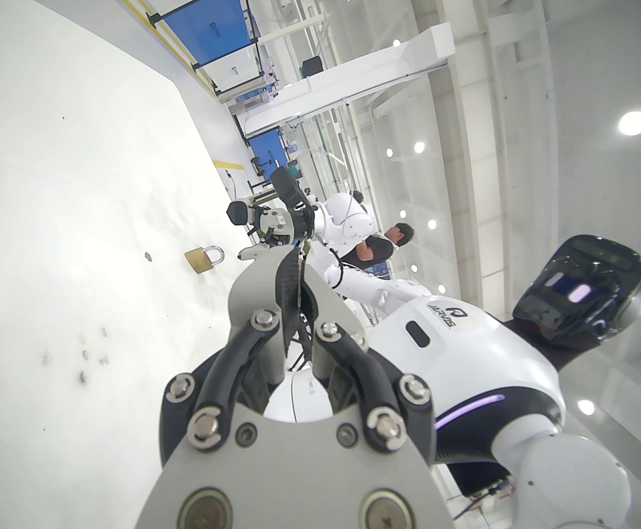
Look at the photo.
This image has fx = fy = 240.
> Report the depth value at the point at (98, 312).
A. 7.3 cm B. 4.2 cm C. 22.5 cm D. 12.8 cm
C.
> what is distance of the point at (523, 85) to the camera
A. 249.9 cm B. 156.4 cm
A.
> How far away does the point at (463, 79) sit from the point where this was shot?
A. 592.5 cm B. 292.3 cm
B.
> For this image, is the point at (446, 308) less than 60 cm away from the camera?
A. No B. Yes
B.
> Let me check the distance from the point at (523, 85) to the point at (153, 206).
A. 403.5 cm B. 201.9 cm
A.
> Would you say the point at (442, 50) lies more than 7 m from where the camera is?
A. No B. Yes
A.
